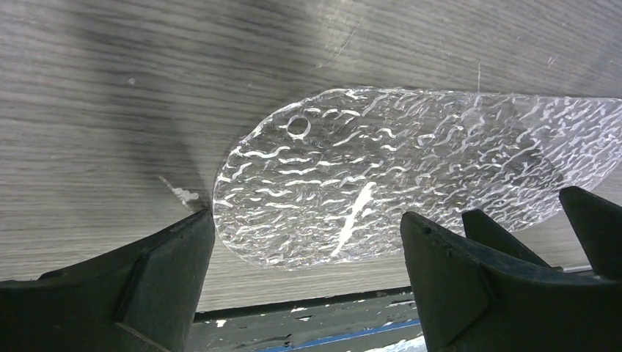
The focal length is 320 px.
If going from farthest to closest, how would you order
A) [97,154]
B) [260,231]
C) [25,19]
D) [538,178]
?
[538,178] > [260,231] > [97,154] > [25,19]

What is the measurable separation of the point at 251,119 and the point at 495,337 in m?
0.10

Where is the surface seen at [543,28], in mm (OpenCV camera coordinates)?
(102, -66, 138)

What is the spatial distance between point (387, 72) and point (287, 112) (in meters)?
0.04

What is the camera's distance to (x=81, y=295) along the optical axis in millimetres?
63

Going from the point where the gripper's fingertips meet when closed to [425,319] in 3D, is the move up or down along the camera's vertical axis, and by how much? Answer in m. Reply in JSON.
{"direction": "down", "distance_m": 0.034}

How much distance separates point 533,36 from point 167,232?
0.564ft

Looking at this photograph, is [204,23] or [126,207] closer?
[204,23]

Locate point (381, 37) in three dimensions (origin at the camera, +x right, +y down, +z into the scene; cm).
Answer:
(2.6, -5.2, 11.7)

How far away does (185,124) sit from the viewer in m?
0.12

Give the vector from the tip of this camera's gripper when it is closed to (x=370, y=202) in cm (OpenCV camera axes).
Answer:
(3.6, -0.5, 2.7)

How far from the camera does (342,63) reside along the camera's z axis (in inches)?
4.70

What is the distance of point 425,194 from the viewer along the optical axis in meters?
0.19

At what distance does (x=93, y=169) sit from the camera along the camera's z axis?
11.7cm

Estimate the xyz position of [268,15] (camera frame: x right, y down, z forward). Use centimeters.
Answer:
(-1.4, -5.2, 10.1)

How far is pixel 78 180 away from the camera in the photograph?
118mm

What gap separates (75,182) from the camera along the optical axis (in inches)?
4.65

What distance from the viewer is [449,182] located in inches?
7.43

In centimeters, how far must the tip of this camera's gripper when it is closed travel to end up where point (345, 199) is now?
2.8

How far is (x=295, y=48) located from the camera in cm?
11.0

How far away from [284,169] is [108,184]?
70 mm

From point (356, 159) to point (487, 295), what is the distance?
0.288 ft

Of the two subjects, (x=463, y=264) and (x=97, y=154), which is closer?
(x=463, y=264)

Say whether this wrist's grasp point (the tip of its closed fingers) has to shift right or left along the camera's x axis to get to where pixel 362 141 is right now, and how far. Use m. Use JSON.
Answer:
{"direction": "right", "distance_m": 0.026}

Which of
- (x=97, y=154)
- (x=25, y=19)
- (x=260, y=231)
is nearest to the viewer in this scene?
(x=25, y=19)

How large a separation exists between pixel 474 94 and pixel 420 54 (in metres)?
0.04

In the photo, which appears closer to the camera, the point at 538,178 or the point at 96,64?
the point at 96,64
